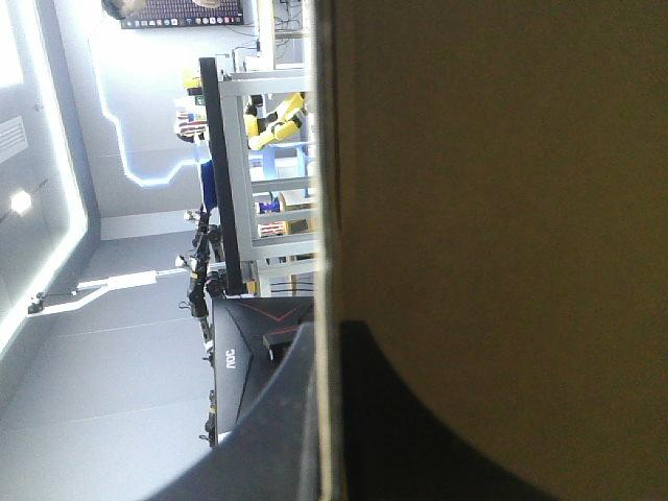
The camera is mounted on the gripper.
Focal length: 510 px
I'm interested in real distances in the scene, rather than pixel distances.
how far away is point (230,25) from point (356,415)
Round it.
5.7 m.

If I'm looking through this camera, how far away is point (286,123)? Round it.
3.1 m.

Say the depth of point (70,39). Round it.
4.8 m.

